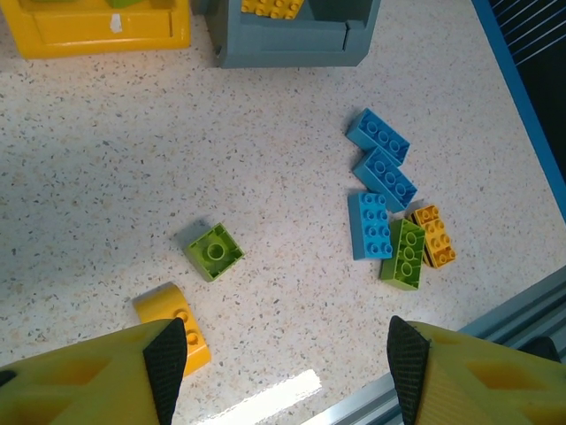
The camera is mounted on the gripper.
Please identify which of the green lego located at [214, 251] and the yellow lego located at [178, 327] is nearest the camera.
The yellow lego is in front.
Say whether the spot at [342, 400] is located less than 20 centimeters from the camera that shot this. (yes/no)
No
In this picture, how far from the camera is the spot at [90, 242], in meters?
Somewhere near 0.24 meters.
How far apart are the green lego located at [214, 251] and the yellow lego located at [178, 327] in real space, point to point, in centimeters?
About 17 centimeters, straight-line.
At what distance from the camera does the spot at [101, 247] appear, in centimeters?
It's about 24 centimeters away.
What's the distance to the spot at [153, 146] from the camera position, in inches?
11 inches.
